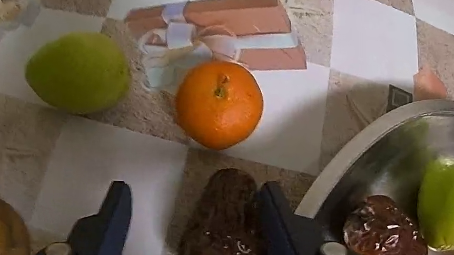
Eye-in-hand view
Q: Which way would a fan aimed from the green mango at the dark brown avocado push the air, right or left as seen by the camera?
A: Right
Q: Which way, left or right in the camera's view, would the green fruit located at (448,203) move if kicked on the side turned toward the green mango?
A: Right
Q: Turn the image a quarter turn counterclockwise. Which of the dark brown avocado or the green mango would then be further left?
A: The green mango
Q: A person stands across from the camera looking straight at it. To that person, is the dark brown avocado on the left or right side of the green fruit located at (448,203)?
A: Right
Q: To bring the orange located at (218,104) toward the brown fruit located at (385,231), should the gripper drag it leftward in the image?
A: No
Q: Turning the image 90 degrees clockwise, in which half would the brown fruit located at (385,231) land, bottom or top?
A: Bottom
